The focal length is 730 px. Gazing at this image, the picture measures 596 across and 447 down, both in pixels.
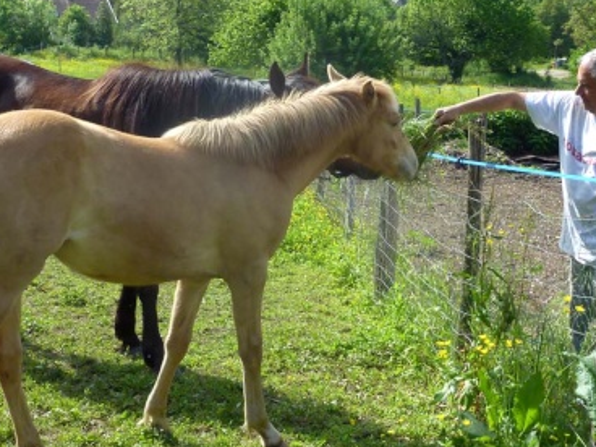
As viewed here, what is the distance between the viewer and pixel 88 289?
7.11 meters

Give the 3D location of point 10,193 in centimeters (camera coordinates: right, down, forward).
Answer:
(-134, -14, 339)

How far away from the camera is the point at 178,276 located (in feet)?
13.1

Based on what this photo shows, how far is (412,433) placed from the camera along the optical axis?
4.52 metres

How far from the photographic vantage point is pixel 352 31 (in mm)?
28607

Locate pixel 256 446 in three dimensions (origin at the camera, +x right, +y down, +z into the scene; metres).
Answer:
(-0.24, 1.28, 4.28)

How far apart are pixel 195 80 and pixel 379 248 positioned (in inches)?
104

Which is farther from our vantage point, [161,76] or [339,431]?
[161,76]

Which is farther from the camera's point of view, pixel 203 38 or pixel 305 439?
pixel 203 38

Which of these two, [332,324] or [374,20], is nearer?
[332,324]

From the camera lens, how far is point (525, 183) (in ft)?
54.3

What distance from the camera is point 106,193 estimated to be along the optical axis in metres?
3.62

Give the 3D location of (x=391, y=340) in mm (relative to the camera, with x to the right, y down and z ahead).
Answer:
(744, 937, 5962)

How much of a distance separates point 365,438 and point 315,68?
2691 cm

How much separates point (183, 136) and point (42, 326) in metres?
2.79

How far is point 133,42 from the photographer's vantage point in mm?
49945

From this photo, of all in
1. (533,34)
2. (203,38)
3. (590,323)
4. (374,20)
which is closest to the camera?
(590,323)

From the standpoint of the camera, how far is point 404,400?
499cm

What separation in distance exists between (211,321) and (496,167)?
304 centimetres

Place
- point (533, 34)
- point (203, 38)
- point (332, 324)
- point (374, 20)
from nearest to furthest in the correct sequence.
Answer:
point (332, 324) → point (374, 20) → point (203, 38) → point (533, 34)

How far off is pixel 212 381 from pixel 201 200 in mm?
1810

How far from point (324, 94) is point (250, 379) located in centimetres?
177

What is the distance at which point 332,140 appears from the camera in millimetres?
4476
